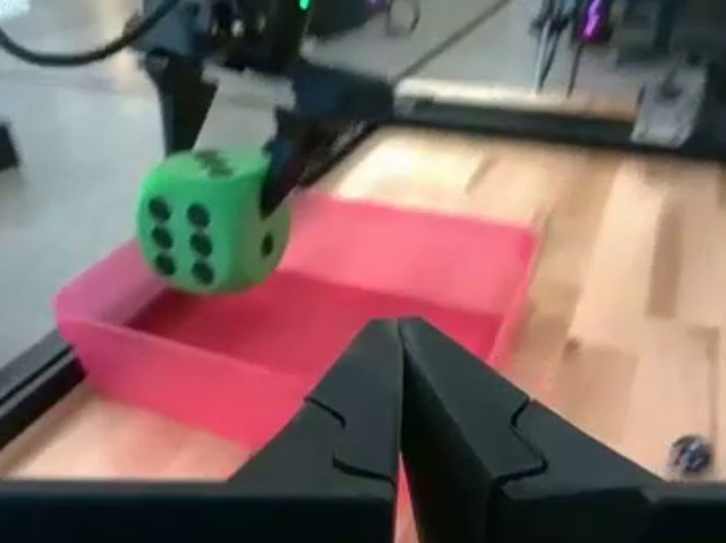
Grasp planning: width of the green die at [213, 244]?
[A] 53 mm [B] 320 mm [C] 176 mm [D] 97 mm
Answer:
[D] 97 mm
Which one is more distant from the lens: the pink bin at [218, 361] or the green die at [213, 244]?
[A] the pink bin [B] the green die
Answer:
[B] the green die
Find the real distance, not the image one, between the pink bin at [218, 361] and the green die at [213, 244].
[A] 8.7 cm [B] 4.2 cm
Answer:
[A] 8.7 cm
